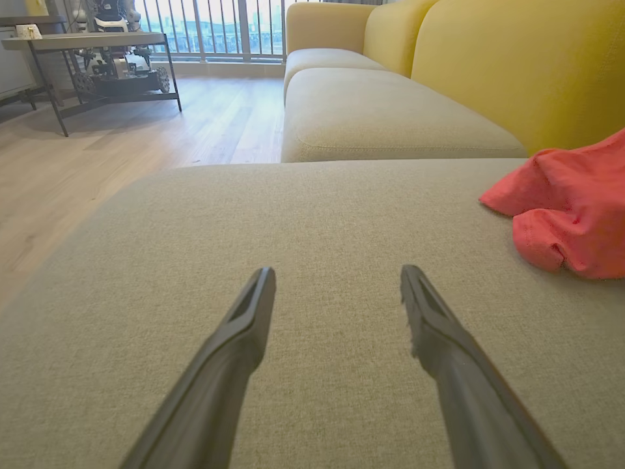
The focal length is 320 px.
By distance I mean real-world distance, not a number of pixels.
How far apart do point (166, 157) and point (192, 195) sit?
1223 millimetres

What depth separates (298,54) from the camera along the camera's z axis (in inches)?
81.16

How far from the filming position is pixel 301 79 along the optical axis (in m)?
1.253

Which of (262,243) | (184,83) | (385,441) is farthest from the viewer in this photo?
(184,83)

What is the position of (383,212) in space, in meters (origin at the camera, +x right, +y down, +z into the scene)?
(0.075, -0.024, 0.331)

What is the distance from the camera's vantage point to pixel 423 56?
129.9 centimetres

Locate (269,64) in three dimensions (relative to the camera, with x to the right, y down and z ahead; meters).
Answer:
(-0.437, -1.699, 3.147)

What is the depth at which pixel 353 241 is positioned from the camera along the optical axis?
293 millimetres

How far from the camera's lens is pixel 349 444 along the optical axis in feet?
0.559

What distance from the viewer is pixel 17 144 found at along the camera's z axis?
5.187 ft

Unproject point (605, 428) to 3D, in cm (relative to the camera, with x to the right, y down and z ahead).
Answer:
(17.2, 11.5, 17.0)

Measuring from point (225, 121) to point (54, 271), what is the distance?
1768 mm

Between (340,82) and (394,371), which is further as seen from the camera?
(340,82)

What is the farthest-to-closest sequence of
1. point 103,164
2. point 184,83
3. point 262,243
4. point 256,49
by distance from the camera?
point 256,49 > point 184,83 > point 103,164 > point 262,243

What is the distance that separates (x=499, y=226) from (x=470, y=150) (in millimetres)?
457

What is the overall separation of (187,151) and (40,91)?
1506 mm

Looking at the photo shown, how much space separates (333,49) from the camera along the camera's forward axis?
7.037ft

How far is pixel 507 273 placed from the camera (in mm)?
256

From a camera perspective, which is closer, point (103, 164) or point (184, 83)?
point (103, 164)

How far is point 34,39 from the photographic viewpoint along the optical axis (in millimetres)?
1415

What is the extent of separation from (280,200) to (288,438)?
0.238 metres

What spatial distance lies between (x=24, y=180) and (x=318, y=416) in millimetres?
1605

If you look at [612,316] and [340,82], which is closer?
[612,316]
